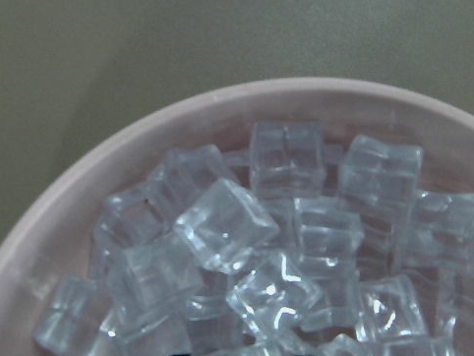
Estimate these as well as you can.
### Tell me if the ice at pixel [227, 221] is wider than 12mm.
yes

